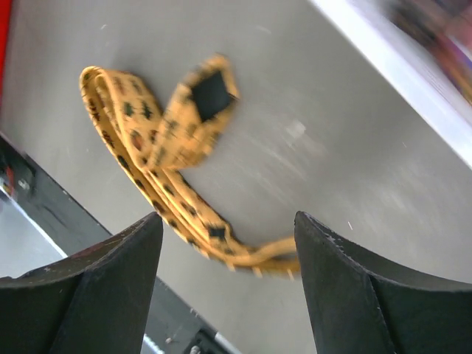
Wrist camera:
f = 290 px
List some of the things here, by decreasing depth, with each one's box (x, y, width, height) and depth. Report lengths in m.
1. orange patterned cloth strap: [80, 55, 219, 222], 0.347 m
2. white shelf: [310, 0, 162, 167], 0.161 m

